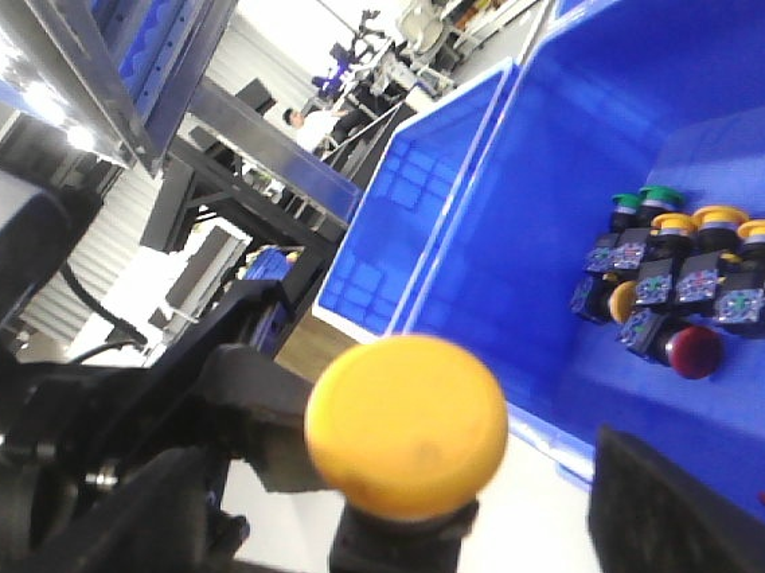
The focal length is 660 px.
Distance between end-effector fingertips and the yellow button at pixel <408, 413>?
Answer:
14 mm.
